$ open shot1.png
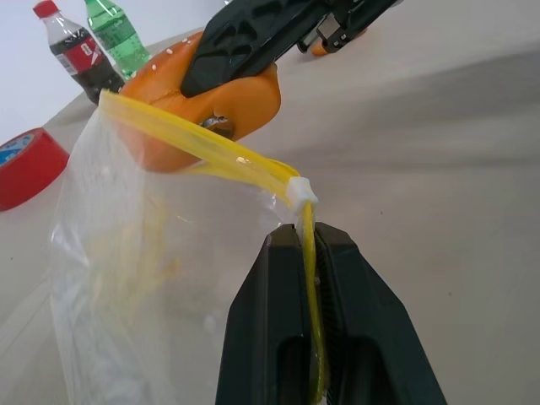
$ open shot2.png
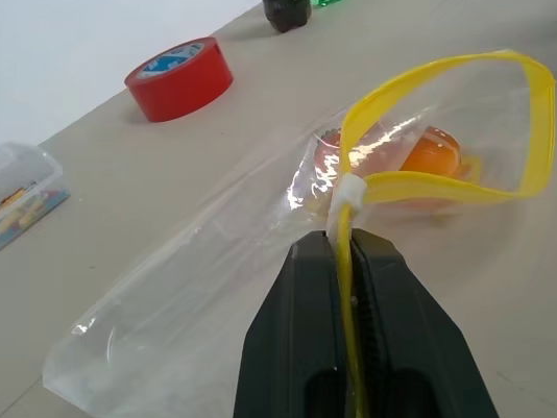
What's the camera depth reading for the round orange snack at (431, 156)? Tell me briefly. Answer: Maybe 183mm.
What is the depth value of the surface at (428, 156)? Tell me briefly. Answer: 183mm.
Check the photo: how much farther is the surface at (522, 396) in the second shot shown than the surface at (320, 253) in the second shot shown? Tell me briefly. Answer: It's 44mm farther away.
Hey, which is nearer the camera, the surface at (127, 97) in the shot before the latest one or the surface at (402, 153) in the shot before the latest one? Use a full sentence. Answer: It looks like the surface at (127, 97) in the shot before the latest one is nearer.
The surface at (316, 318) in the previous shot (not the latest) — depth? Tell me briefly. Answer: Its depth is about 71mm.
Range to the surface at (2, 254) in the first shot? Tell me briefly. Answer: Maybe 318mm.
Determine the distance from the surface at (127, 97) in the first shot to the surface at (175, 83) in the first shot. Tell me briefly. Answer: ~20mm
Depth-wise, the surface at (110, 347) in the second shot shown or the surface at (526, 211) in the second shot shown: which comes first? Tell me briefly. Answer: It's the surface at (526, 211) in the second shot shown.
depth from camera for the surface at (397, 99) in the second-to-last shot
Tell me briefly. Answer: It's 242mm away.
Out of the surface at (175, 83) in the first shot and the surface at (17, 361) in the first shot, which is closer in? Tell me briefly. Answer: I'd say the surface at (175, 83) in the first shot.
